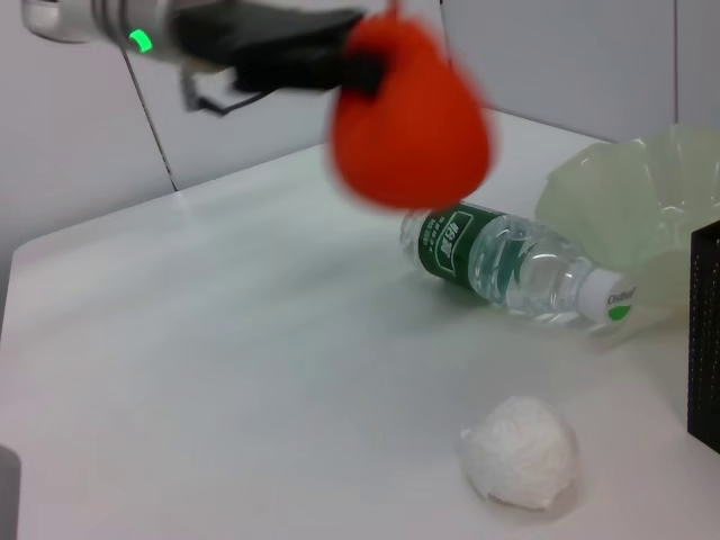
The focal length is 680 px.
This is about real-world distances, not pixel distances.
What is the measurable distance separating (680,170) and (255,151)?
0.53 metres

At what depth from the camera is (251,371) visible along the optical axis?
46.8 cm

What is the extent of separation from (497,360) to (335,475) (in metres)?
0.12

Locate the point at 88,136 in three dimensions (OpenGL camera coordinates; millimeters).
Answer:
(-324, 157, -798)

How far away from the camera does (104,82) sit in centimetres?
78.3

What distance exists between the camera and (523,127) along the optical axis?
2.596 ft

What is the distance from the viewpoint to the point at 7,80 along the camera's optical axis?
2.438 feet

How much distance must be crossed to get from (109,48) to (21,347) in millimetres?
370

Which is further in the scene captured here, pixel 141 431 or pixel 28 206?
pixel 28 206

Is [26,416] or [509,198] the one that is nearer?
[26,416]

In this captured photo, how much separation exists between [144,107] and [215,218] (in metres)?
0.18

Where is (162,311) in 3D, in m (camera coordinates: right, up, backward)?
(-0.172, -0.033, -0.576)

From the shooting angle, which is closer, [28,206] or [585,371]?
[585,371]

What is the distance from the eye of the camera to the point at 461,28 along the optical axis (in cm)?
87.5

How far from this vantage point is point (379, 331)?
480 mm

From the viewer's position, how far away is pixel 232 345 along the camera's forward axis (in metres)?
0.50

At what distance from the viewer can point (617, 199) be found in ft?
1.77

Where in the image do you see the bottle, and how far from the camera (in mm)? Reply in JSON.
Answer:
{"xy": [512, 264], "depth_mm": 435}
